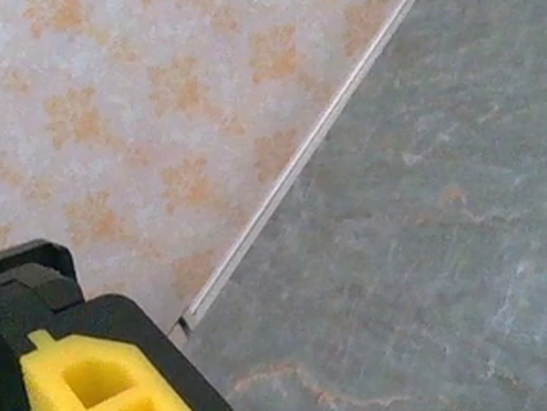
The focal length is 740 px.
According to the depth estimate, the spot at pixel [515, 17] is 513 mm from the camera.
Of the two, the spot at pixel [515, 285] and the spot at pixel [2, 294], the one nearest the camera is the spot at pixel [2, 294].
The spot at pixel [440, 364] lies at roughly 416 mm from the camera.
